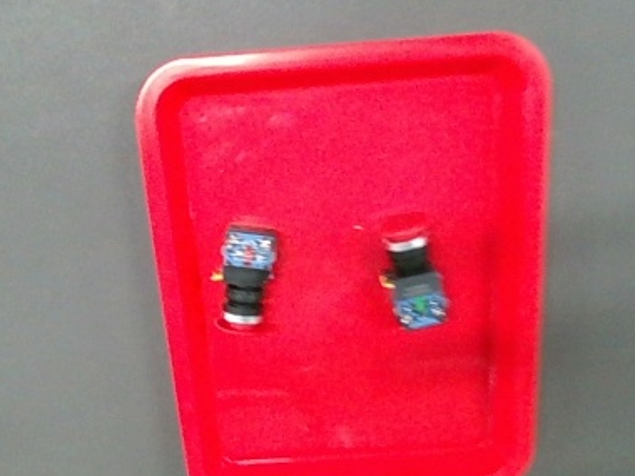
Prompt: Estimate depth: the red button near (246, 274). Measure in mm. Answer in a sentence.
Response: Seen from the camera, the red button near (246, 274) lies at a depth of 452 mm.

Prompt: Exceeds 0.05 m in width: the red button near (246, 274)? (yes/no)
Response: No.

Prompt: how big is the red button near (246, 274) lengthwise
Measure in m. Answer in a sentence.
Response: Lengthwise, the red button near (246, 274) comes in at around 0.070 m.

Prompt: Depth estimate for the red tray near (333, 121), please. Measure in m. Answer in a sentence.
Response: The estimated depth of the red tray near (333, 121) from the camera is 0.439 m.

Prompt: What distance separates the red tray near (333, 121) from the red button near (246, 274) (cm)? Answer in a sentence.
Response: The real-world distance between the red tray near (333, 121) and the red button near (246, 274) is approximately 12.0 cm.

